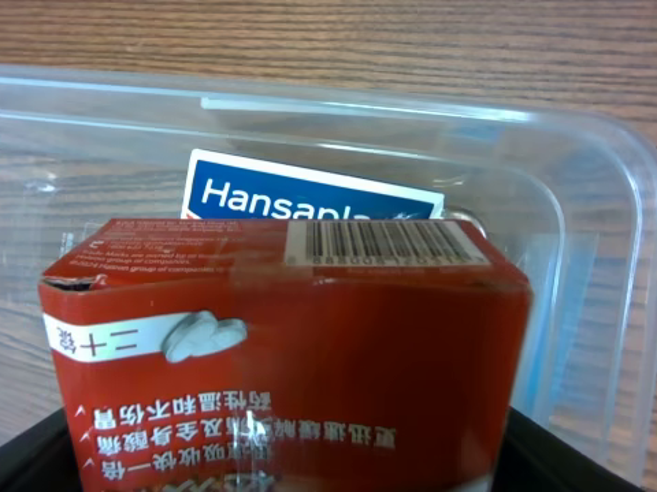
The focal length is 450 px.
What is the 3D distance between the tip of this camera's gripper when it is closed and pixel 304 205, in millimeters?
63

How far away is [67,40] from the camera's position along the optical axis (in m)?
0.228

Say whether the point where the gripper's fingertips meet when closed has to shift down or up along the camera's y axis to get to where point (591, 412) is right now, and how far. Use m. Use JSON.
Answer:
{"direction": "down", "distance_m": 0.033}

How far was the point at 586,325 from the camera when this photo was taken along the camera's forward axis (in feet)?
0.634

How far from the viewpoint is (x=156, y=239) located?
0.068 metres

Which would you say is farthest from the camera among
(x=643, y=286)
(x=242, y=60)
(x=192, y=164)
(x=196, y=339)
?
(x=242, y=60)

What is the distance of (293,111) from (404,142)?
0.054m

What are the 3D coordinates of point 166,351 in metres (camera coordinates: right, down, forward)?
(-0.022, 0.015, 0.059)

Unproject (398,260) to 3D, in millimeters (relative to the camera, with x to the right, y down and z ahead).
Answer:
(10, 2, 63)

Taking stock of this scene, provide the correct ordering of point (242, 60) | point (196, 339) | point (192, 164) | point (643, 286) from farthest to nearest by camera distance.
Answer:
point (242, 60) > point (643, 286) > point (192, 164) > point (196, 339)

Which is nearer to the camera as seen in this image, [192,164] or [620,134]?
[192,164]

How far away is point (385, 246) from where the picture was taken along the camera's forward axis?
2.70 inches

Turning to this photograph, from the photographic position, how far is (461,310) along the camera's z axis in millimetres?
58

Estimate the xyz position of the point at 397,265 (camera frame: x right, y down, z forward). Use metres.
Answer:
(0.009, 0.003, 0.062)

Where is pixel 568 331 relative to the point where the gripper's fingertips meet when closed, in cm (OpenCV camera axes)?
(10.9, 0.1, 10.0)

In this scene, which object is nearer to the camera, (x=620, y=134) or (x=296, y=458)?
(x=296, y=458)

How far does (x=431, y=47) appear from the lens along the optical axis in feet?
0.671

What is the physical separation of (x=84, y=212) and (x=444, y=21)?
0.200 meters

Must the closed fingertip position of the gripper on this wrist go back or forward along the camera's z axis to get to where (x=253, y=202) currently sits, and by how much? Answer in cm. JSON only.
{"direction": "forward", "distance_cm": 4.4}

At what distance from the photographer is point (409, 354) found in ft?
0.197

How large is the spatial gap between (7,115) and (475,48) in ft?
0.810

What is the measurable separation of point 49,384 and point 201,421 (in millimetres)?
210

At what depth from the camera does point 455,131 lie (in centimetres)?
20.2

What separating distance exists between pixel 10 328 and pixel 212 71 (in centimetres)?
17.7

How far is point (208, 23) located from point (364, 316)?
0.692 feet

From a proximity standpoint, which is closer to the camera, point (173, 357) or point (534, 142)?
point (173, 357)

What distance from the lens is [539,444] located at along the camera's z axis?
0.226 feet
